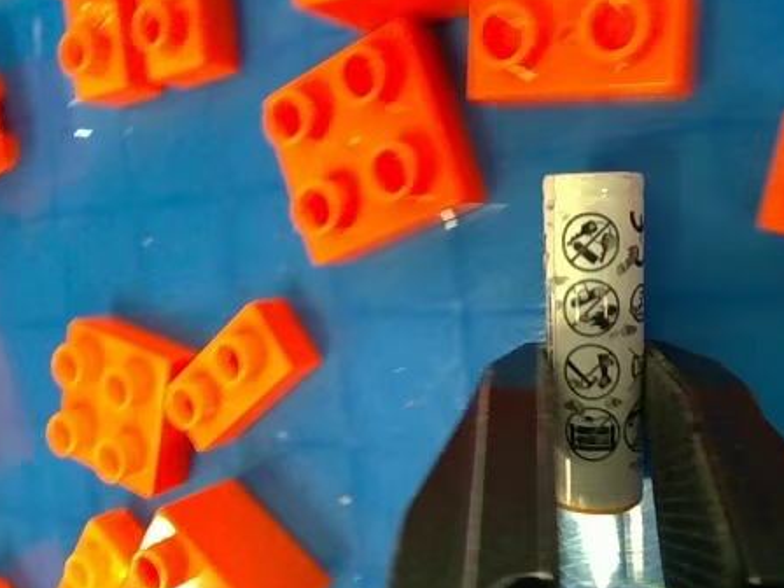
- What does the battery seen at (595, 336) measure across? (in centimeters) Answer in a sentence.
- The battery seen at (595, 336) is approximately 1.3cm in width.
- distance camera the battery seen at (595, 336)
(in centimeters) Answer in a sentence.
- The battery seen at (595, 336) has a depth from the camera of 9.4cm.
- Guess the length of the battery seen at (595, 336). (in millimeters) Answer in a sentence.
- The maximum extent of the battery seen at (595, 336) is roughly 47mm.
